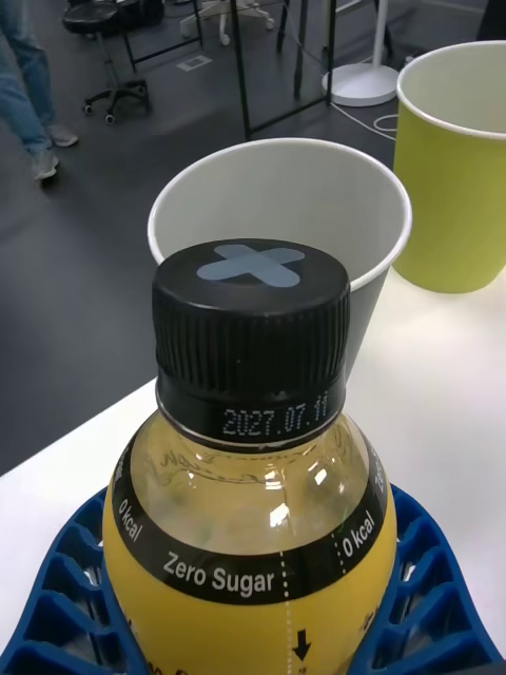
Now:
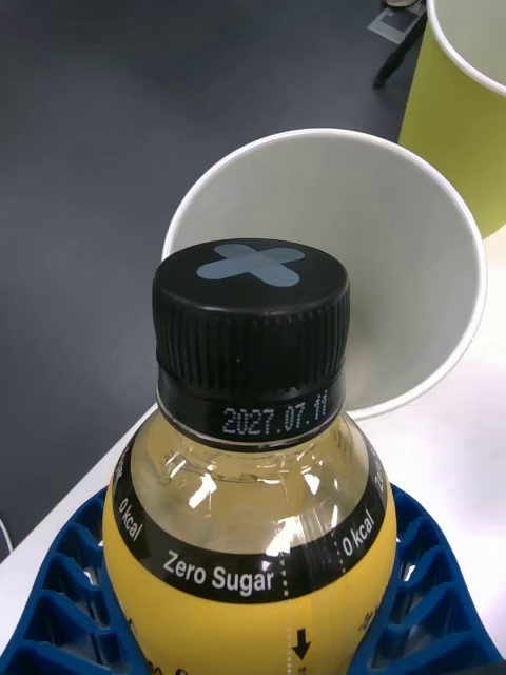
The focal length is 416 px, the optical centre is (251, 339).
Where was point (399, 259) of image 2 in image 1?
[363, 256]
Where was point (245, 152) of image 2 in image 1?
[236, 147]
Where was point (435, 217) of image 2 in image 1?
[381, 200]
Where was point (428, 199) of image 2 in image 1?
[376, 187]
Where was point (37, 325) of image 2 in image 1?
[75, 380]
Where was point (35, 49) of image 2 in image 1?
[139, 175]
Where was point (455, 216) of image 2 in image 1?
[393, 192]
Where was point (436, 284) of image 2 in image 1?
[383, 258]
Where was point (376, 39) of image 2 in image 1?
hidden
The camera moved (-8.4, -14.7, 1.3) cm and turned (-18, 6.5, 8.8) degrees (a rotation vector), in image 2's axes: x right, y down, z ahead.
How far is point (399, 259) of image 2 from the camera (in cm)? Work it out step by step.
Match in image 1: (363, 256)
Lens distortion: small
Corrected for the turn = (363, 256) rotated by (18, -6.5, -8.8) degrees = (298, 95)
Parallax in y = 95 − 259 = -164 px
Pixels from centre = 95 − 339 = -244 px
Depth = (focal length × move down − pixels from centre × move ahead) ÷ parallax = (416 × (-14.7) − (-244) × 1.3) ÷ (-164) = (-6115.2 − (-317.2)) ÷ (-164) = -5798 ÷ (-164) = 35.4 cm
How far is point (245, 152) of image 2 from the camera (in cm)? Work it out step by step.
Match in image 1: (236, 147)
Lens distortion: small
Corrected for the turn = (236, 147) rotated by (18, -6.5, -8.8) degrees = (130, -40)
Parallax in y = -40 − 152 = -192 px
Pixels from centre = -40 − 339 = -379 px
Depth = (focal length × move down − pixels from centre × move ahead) ÷ parallax = (416 × (-14.7) − (-379) × 1.3) ÷ (-192) = (-6115.2 − (-492.7)) ÷ (-192) = -5622.5 ÷ (-192) = 29.3 cm
